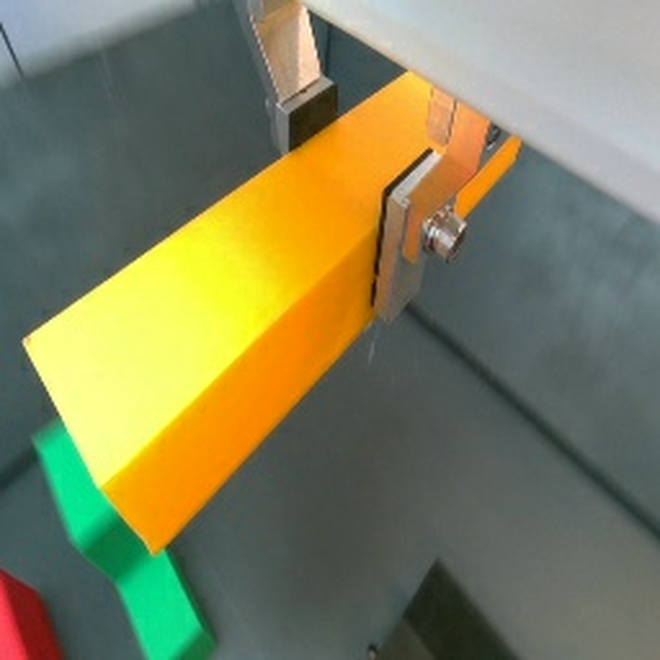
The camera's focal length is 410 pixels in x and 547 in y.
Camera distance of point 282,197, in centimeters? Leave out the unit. 12.9
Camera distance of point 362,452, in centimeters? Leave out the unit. 34.2
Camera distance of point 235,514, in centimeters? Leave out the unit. 31.7
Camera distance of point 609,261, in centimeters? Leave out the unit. 31.1
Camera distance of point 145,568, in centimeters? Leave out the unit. 25.5
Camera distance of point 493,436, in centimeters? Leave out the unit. 34.8
